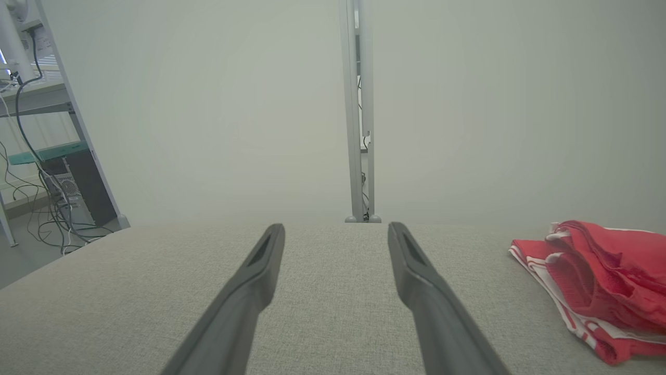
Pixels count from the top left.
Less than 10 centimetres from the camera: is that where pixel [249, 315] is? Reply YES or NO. YES
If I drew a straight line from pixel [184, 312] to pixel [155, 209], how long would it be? about 87.8 centimetres
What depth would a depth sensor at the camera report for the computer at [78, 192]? about 134.5 centimetres
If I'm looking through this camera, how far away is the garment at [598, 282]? about 20.3 centimetres
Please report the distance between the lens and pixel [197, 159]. about 86.3 centimetres
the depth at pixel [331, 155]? about 76.5 centimetres
